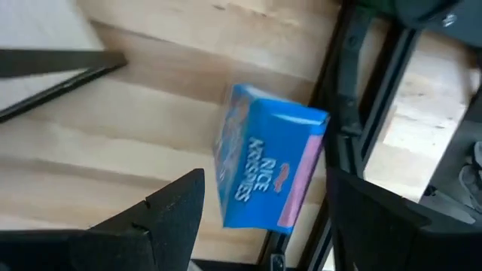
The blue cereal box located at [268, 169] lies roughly 1.3 cm from the fingertips.
